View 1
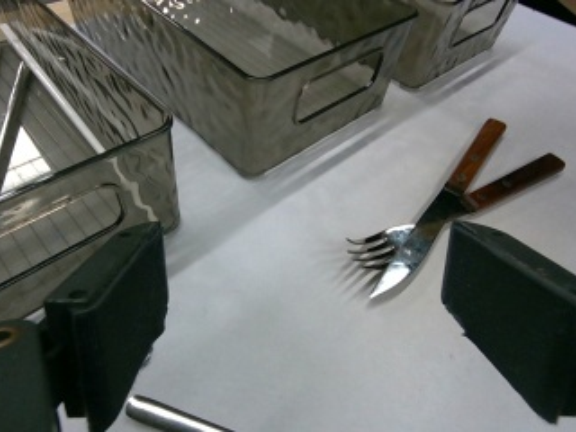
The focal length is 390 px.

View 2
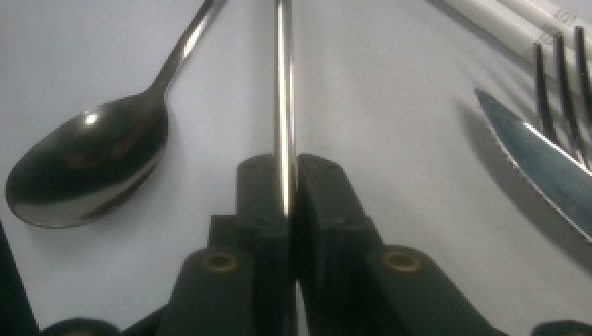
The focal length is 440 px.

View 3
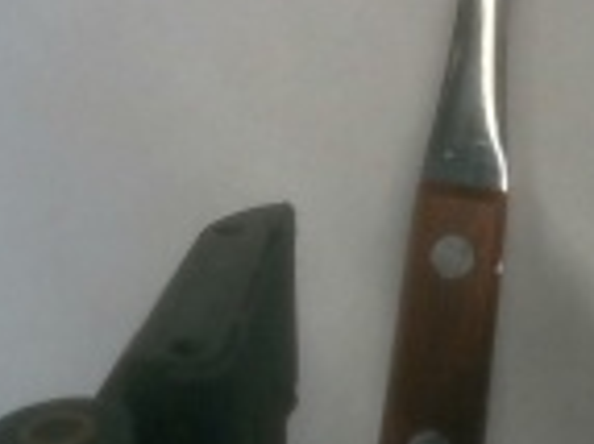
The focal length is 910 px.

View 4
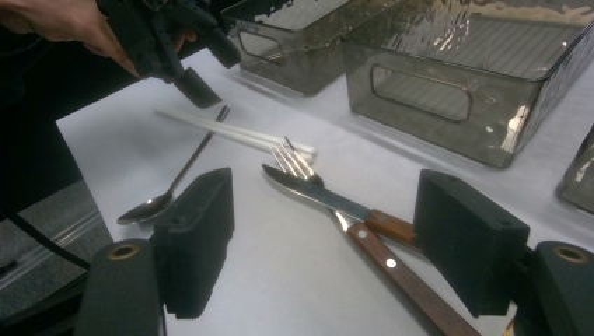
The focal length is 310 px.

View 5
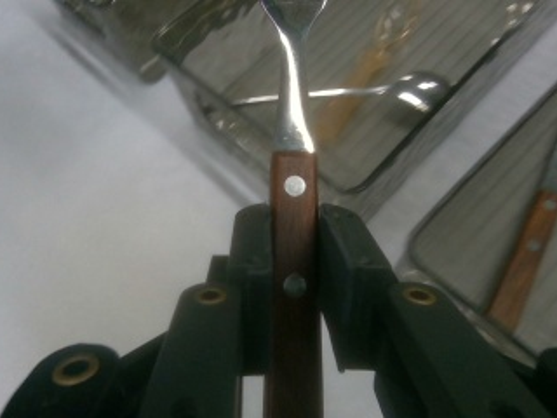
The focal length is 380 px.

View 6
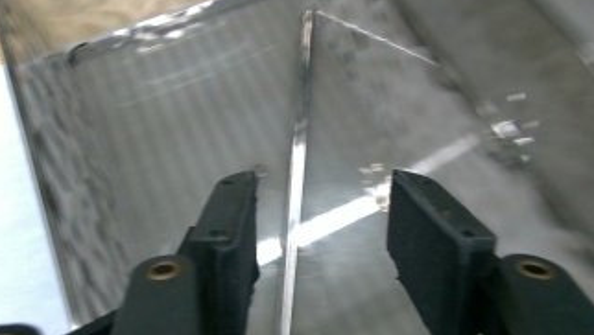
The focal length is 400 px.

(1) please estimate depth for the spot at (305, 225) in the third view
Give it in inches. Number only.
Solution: 5.5
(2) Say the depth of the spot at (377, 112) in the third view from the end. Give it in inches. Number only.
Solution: 11.1
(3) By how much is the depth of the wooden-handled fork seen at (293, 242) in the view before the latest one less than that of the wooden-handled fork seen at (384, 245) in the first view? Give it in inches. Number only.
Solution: 5.9
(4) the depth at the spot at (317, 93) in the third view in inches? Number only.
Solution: 5.6
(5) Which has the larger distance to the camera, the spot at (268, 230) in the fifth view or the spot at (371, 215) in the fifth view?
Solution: spot at (371, 215) in the fifth view
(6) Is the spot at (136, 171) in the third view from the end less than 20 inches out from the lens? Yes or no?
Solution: yes
